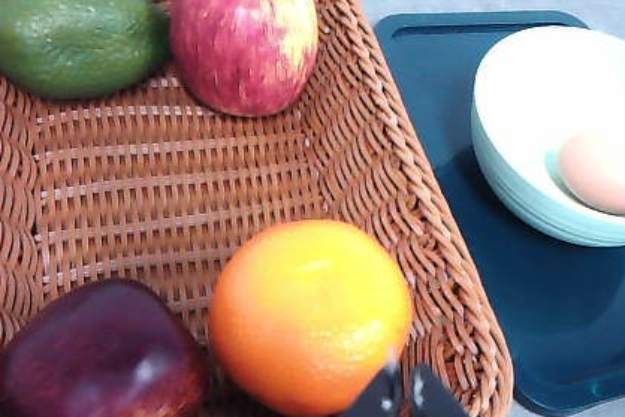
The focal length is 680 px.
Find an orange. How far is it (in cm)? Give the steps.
Position in the image: (310, 310)
Edges: (237, 384), (379, 242)
Span in pixels = √((379 − 237)² + (384 − 242)²) = 201 px
Real span ≈ 7.4 cm
Distance = focal length × real span / span in pixels = 680 × 7.4 / 201 = 25.0 cm
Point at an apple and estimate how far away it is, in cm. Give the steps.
Position in the image: (244, 29)
Edges: (171, 24), (315, 48)
Span in pixels = √((315 − 171)² + (48 − 24)²) = 146 px
Real span ≈ 6.7 cm
Distance = focal length × real span / span in pixels = 680 × 6.7 / 146 = 31.2 cm
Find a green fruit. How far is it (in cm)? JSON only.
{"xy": [71, 33], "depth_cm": 30.5}
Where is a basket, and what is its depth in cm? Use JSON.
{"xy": [44, 198], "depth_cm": 30.6}
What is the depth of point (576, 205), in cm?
31.5
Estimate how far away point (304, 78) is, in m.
0.341
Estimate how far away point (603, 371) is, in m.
0.333
